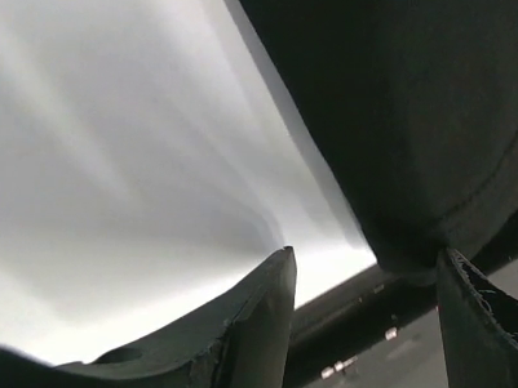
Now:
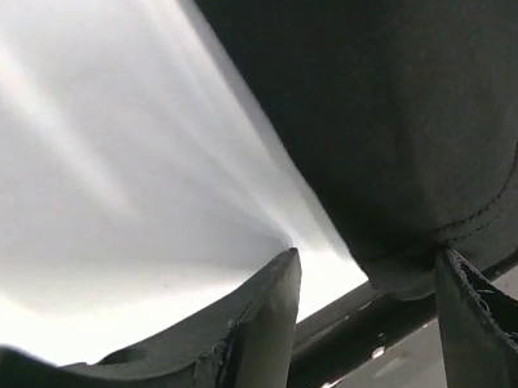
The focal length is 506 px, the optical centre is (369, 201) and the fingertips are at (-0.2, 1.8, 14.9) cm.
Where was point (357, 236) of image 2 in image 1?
[366, 216]
